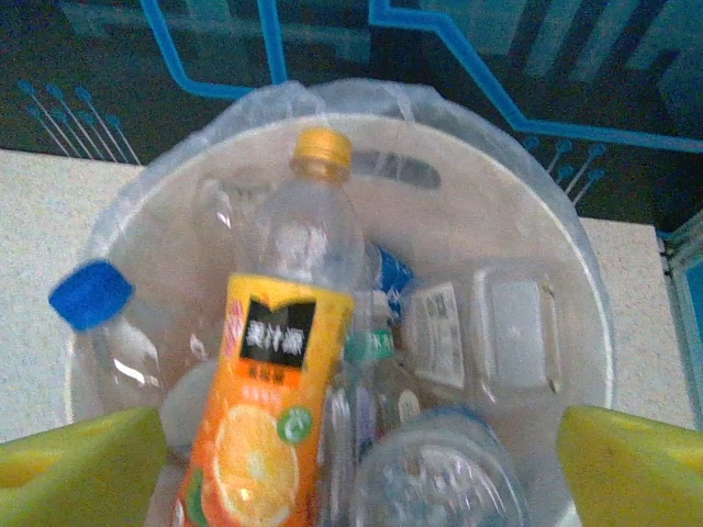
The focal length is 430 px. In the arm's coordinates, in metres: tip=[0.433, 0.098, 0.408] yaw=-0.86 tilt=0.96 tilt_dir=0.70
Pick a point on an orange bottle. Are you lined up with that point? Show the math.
Orange bottle: pixel (264, 417)
Going straight down, the gripper lands at: (351, 484)
Offset right in the picture ≈ -0.038 m
Offset up in the picture ≈ 0.017 m
Picture right, in the arm's axes = (cos(yaw), sin(yaw)) = (cos(-0.86), sin(-0.86)) = (0.652, -0.758)
Picture up, in the arm's axes = (-sin(yaw), cos(yaw)) = (0.758, 0.652)
Move = offset right · picture right + offset up · picture up = -0.038 · (0.652, -0.758) + 0.017 · (0.758, 0.652) = (-0.012, 0.040) m
Goal = tip + move = (0.433, 0.098) + (-0.012, 0.040) = (0.421, 0.138) m
Distance to move = √((-0.012)² + 0.040²) = 0.042 m
Lined up (within 0.02 m)? 0.042 ≥ 0.02, so no
